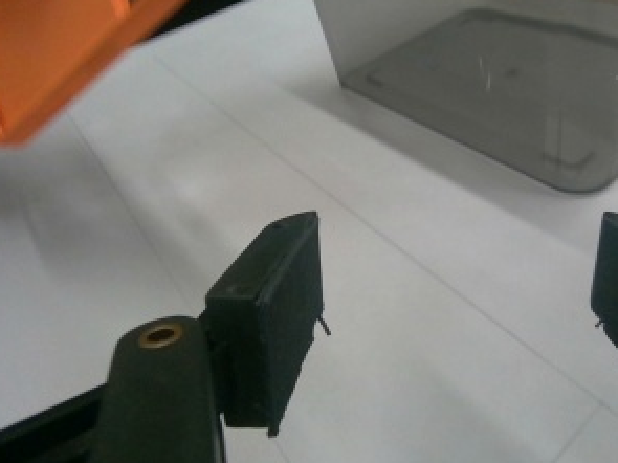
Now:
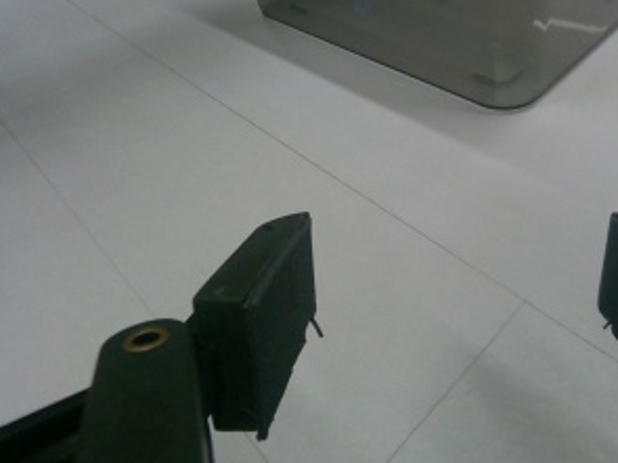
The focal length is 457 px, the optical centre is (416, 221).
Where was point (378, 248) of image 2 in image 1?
[447, 332]
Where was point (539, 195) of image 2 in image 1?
hidden
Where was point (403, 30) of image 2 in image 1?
[476, 111]
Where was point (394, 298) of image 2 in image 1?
[464, 388]
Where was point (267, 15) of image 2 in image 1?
[344, 85]
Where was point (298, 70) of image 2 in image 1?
[372, 141]
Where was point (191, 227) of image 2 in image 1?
hidden
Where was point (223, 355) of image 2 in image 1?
on the gripper
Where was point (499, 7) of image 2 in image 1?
[575, 101]
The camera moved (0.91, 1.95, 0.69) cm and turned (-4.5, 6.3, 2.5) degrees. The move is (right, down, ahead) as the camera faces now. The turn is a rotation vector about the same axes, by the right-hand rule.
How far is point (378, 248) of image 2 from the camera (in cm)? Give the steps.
In image 1: (447, 332)
Lens distortion: small
Without the rotation = (447, 332) rotated by (4.5, -6.3, -2.5) degrees = (401, 294)
Shift in y = 294 - 248 = 46 px
Pixels from centre = 294 - 221 = 73 px
Depth = (focal length * move down - pixels from centre * move ahead) / shift = (457 * 1.95 - 73 * 0.69) / 46 = (891.15 - 50.37) / 46 = 840.78 / 46 = 18.3 cm
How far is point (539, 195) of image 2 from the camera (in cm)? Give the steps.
In image 1: hidden, so can't triangulate
Depth: about 19.0 cm
